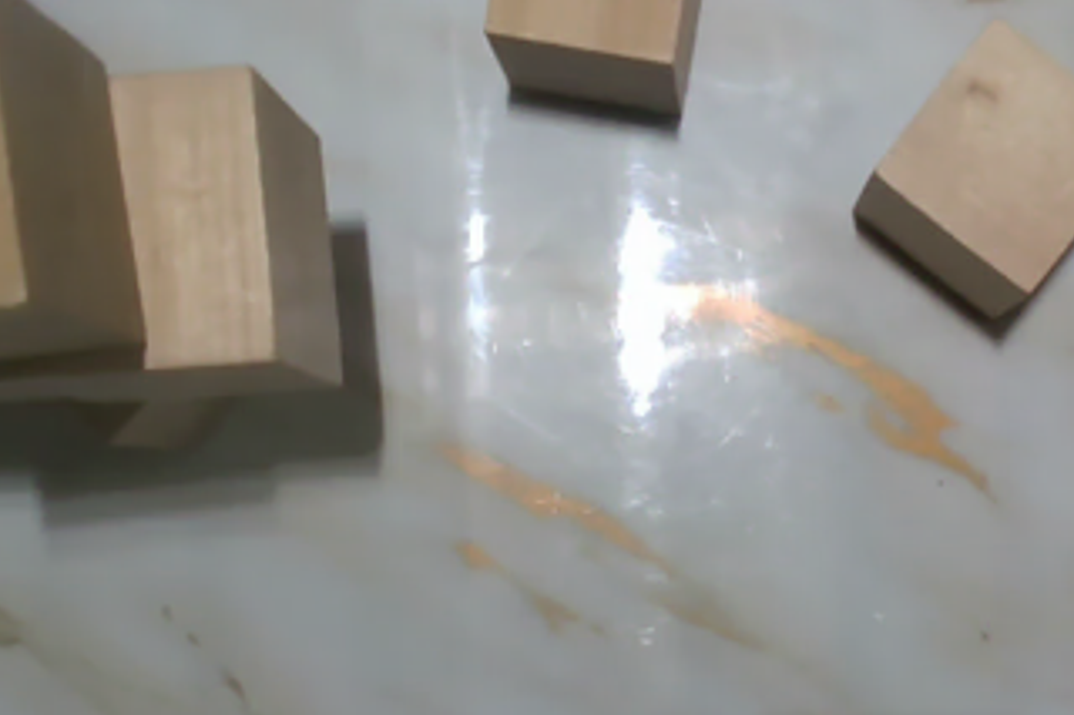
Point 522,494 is 0.0 centimetres above the table.
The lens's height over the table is 42.5 centimetres.
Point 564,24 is 4.8 centimetres above the table.
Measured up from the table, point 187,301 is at 11.5 centimetres.
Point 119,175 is 11.6 centimetres above the table.
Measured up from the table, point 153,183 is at 11.5 centimetres.
